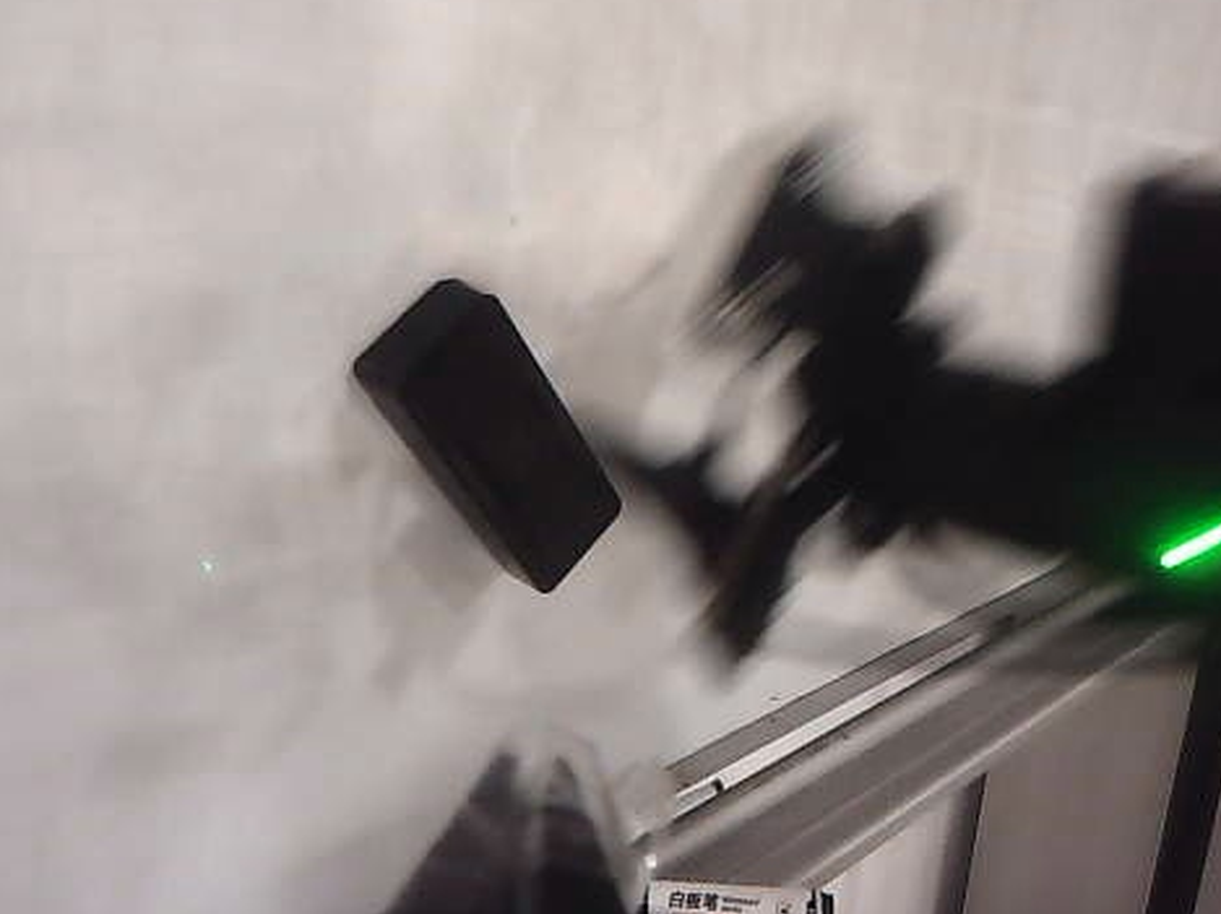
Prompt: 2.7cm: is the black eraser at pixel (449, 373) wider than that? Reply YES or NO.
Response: YES

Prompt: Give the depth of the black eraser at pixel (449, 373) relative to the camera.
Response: about 41.3cm

